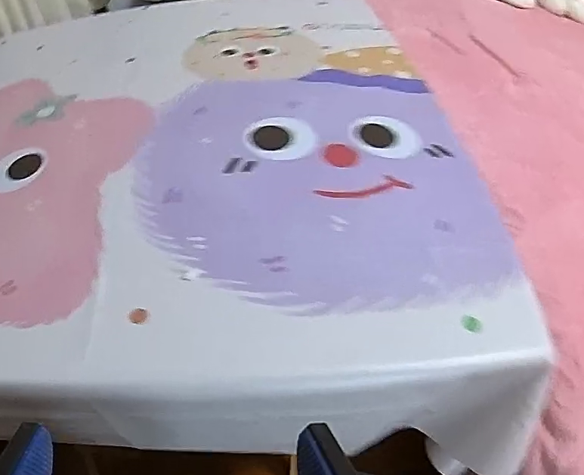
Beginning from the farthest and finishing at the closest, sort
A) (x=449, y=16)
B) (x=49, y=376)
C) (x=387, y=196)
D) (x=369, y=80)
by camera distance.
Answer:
(x=449, y=16) > (x=369, y=80) > (x=387, y=196) > (x=49, y=376)

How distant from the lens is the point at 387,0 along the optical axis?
1088 mm

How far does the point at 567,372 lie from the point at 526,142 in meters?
0.413

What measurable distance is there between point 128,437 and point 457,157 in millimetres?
395

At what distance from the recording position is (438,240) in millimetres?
366

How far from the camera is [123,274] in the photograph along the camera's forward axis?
33.2 centimetres

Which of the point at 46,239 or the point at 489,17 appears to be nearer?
the point at 46,239

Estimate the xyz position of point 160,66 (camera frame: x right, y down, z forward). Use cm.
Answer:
(-15.7, -22.3, 55.3)

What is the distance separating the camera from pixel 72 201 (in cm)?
38.5

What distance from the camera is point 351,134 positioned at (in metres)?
0.453

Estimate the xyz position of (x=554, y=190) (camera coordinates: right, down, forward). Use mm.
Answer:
(415, -86, 644)

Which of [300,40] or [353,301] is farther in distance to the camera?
[300,40]

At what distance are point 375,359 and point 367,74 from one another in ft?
1.212

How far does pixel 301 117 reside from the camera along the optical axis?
46.8cm

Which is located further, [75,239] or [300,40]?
[300,40]

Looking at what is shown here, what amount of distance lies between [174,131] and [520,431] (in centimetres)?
43.2

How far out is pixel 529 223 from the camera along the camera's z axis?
1.932ft

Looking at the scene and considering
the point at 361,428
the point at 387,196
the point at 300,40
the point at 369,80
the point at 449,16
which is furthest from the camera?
the point at 449,16

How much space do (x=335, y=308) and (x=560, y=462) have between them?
12.97 inches

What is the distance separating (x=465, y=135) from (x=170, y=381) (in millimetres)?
615

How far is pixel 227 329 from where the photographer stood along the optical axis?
30.5 cm

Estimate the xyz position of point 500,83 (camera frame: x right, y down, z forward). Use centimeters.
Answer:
(43.6, -31.7, 84.4)

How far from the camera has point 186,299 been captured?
319 mm
